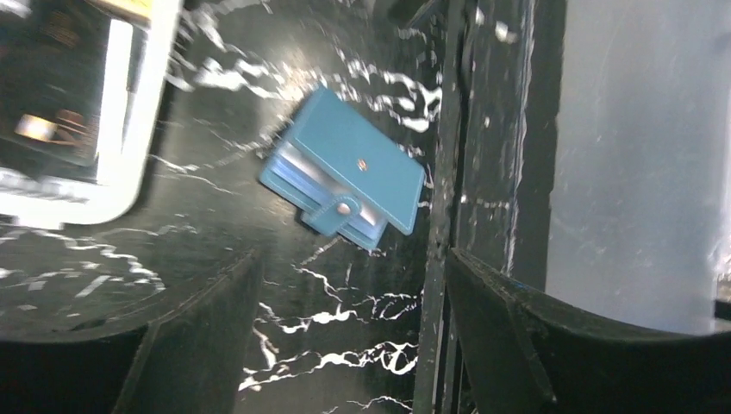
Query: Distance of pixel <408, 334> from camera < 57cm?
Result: Yes
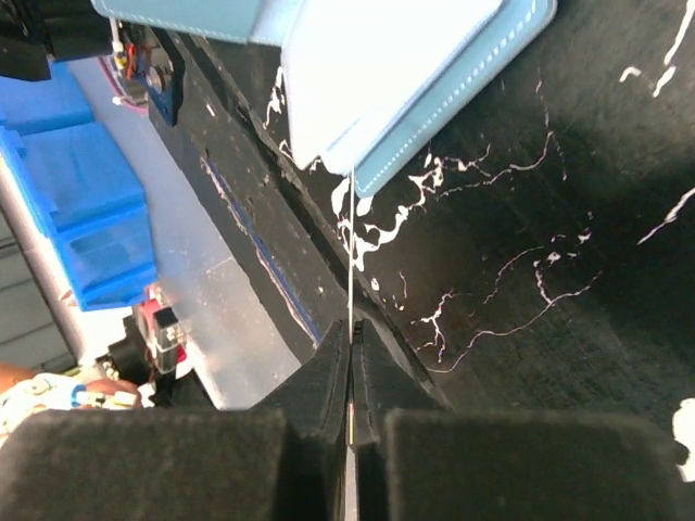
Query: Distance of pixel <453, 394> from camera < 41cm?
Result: Yes
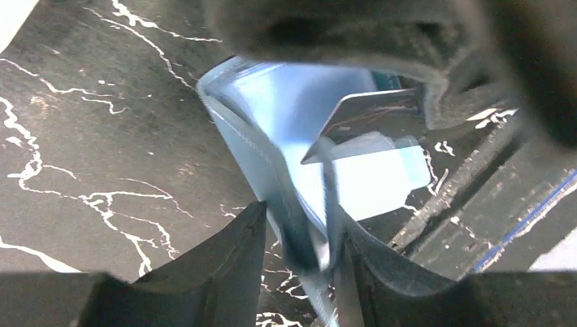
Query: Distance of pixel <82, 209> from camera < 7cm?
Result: No
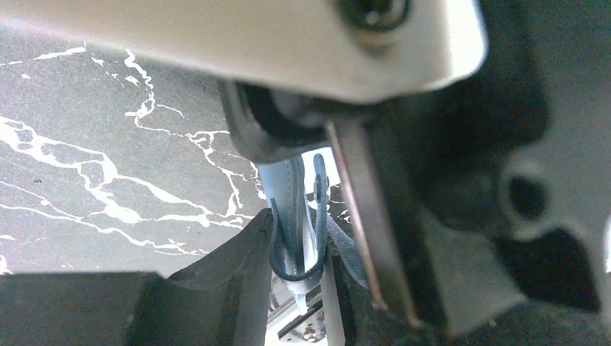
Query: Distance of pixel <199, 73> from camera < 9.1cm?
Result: No
